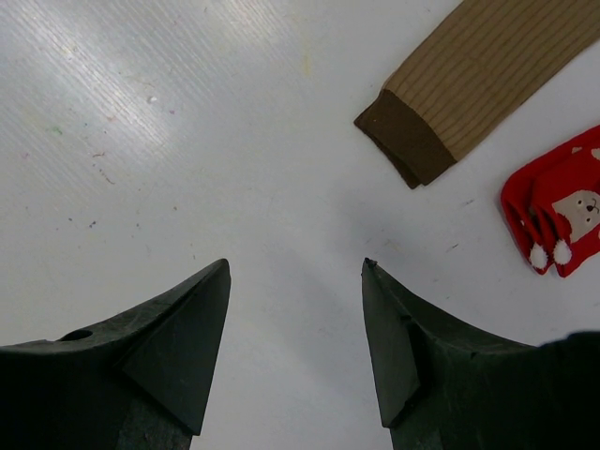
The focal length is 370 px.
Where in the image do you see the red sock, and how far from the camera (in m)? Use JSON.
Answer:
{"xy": [558, 211], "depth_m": 0.266}

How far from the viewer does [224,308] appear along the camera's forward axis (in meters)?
0.142

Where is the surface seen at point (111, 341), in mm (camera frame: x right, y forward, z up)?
(-37, 69, -23)

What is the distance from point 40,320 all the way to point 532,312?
1.314ft

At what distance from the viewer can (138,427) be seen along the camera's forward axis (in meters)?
0.074

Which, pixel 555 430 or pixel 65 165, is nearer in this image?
pixel 555 430

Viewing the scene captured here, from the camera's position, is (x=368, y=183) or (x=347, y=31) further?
(x=368, y=183)

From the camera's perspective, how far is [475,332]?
79 mm

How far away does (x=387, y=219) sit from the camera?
0.902ft

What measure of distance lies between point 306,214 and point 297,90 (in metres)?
0.086

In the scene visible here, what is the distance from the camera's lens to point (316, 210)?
0.889ft

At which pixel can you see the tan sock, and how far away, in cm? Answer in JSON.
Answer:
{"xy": [478, 80], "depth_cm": 23.9}

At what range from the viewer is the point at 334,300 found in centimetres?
29.4

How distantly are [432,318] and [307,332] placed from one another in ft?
0.739

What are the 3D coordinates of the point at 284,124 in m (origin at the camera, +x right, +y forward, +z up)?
(-0.016, 0.252, 0.068)

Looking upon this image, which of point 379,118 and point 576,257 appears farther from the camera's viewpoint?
point 576,257

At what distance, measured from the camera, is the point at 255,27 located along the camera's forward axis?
0.768 ft

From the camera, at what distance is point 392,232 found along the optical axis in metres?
0.278

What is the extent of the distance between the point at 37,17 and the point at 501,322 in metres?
0.399
